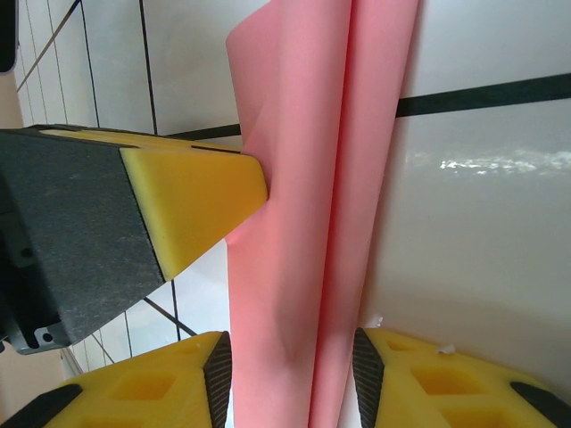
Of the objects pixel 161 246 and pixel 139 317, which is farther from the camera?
pixel 139 317

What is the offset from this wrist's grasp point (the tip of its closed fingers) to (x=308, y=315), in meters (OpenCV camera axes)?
(0.004, -0.008, 0.004)

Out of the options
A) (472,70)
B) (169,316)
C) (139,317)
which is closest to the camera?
(472,70)

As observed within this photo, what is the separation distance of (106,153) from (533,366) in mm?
101

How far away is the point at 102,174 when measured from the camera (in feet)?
0.27

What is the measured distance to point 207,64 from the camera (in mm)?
133

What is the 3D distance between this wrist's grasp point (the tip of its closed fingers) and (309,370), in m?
0.01

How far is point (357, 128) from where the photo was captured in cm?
8.2

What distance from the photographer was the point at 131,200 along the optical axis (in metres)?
0.09

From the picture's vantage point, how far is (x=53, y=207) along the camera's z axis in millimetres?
85

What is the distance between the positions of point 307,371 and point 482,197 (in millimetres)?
67

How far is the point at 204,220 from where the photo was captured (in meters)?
0.10

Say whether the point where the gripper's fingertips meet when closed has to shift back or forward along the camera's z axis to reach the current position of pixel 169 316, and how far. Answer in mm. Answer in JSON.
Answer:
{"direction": "forward", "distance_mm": 113}

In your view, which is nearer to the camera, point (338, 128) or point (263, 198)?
point (338, 128)

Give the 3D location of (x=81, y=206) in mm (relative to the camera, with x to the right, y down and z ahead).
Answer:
(-50, -3, 85)

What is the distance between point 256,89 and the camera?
0.11 meters

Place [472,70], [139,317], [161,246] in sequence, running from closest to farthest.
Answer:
[472,70]
[161,246]
[139,317]

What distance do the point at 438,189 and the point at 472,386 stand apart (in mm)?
39

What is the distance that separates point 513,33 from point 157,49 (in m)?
0.15

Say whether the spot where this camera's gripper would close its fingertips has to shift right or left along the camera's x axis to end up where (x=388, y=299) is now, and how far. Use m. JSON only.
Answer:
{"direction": "right", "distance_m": 0.024}

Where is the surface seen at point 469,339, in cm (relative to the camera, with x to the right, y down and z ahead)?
(4.0, 2.6, 7.6)

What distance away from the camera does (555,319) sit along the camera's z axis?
0.06 m

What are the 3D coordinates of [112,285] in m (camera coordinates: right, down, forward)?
(-0.045, 0.018, 0.092)

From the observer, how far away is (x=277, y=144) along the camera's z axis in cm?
9.5

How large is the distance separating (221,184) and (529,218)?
71mm

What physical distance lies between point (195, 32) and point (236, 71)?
0.112 ft

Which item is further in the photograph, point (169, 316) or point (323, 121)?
point (169, 316)
